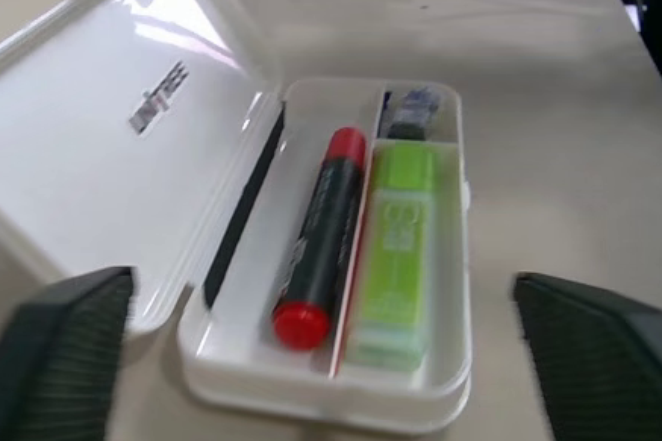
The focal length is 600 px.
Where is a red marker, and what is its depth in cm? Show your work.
Pixel: (317, 238)
Edge pixels: (301, 232), (350, 247)
Size in the image = sqrt((350 - 301)^2 + (247 - 232)^2) = 51 px
True size: about 1.7 cm
Distance from the camera = focal length * true size / size in the image = 600 * 1.7 / 51 = 20.0 cm
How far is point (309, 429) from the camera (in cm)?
16.0
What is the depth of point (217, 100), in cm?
24.0
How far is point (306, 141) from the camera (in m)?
0.267
